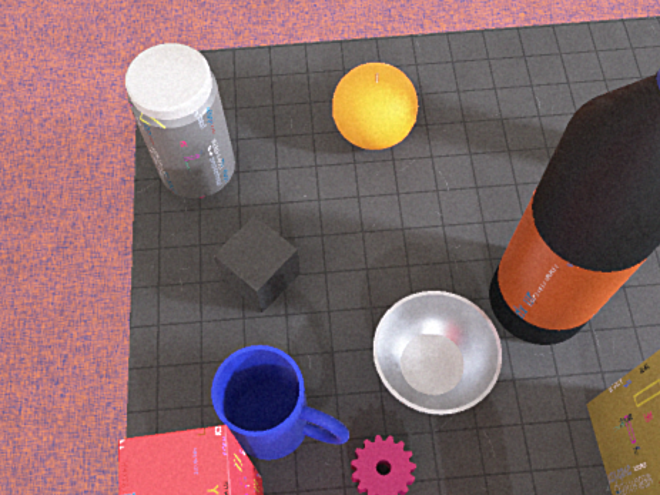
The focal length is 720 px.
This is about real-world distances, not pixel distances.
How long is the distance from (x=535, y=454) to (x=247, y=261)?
0.282 meters

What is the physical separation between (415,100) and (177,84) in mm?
220

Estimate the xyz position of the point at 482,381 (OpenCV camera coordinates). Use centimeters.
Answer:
(12.3, 10.8, 58.1)

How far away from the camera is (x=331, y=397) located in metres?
0.600

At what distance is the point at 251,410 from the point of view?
0.591 metres

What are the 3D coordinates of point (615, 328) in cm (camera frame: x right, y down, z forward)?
(24.7, 7.0, 62.3)

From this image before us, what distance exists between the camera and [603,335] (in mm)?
620

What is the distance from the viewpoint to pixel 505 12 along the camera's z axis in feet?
6.531

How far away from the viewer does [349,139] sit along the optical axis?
67.4cm

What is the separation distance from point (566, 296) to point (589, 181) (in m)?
0.131

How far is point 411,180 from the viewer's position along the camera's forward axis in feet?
2.263

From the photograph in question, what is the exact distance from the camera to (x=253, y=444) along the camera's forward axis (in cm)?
51.9

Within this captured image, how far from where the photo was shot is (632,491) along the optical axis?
525 mm

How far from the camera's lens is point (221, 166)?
25.79 inches

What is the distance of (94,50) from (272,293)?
1.555 meters

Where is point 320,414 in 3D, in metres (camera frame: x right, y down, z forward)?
(-0.007, 0.118, 0.508)
